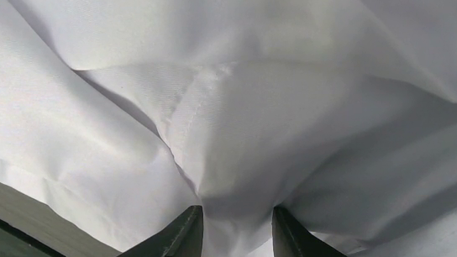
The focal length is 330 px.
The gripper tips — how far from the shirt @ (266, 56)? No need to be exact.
It's 8 cm.
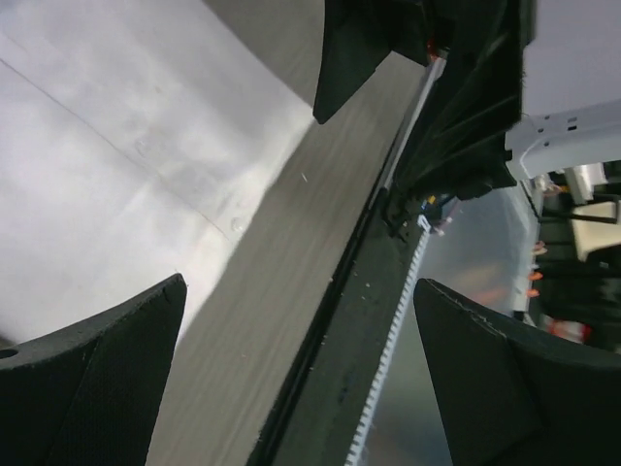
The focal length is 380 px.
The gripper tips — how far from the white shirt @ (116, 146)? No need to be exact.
It's 19 cm.
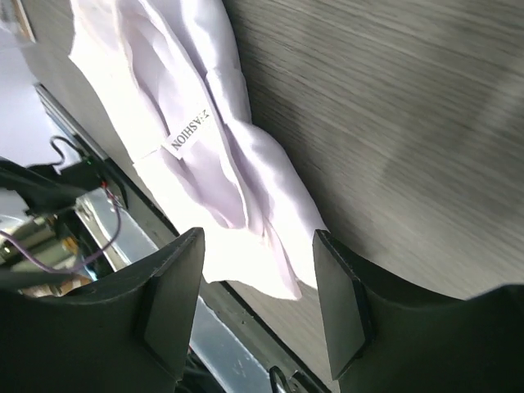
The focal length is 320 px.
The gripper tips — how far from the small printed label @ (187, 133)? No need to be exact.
It's 10 cm.
